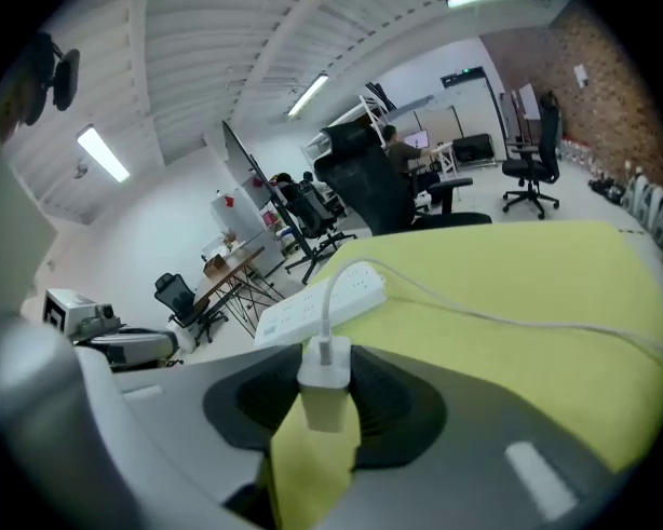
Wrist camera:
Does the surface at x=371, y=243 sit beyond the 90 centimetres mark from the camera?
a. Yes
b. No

b

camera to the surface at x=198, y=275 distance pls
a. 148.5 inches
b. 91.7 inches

b

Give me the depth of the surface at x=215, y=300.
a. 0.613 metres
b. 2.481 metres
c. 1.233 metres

b

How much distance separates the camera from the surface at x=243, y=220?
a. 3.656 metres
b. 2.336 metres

b

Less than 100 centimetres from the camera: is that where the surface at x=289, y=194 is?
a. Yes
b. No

b

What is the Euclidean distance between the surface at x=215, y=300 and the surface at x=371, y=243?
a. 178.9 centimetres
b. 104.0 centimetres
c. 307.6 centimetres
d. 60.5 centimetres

c

